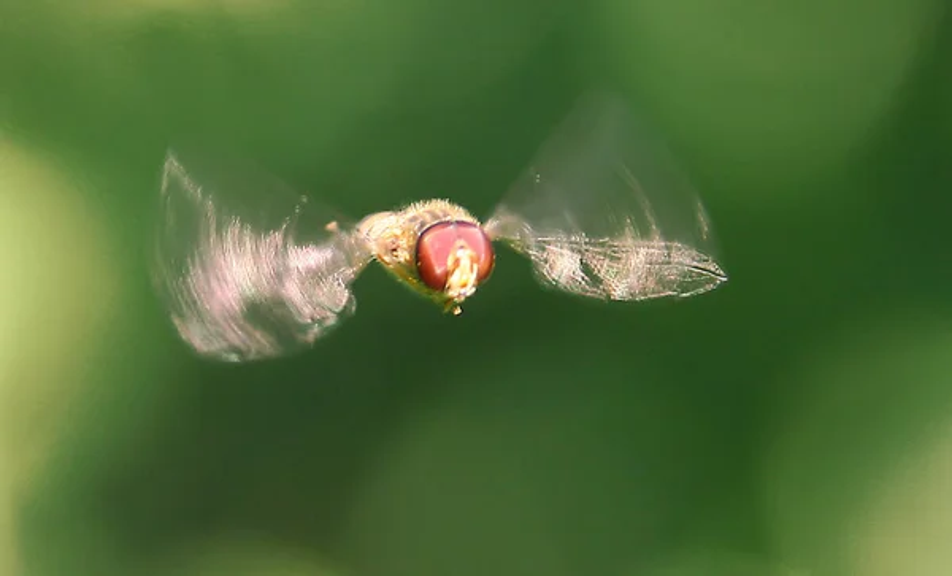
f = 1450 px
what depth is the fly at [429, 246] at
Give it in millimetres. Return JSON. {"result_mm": 46}
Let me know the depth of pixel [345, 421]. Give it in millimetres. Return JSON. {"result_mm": 65}
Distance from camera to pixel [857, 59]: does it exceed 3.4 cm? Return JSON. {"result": true}
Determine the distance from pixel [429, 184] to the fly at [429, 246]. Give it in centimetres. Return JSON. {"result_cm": 2.1}
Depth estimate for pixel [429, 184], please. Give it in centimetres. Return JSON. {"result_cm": 6.7}
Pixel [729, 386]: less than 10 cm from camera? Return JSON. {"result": true}
